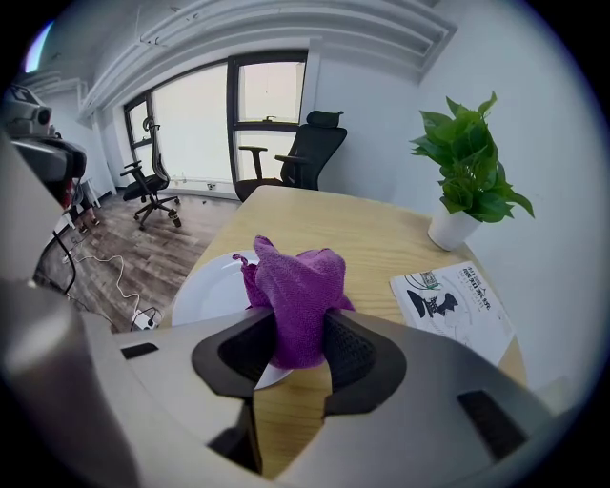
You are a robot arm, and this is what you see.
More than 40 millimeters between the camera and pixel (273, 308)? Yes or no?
Yes
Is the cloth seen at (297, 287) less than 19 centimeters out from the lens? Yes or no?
Yes
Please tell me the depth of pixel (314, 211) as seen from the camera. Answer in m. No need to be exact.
Maybe 0.30 meters.
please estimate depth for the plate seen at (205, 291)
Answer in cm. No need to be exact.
About 15 centimeters.
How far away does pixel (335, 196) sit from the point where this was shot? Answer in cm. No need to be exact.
37 centimeters, roughly.
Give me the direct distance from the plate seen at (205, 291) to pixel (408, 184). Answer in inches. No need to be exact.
Approximately 64 inches.
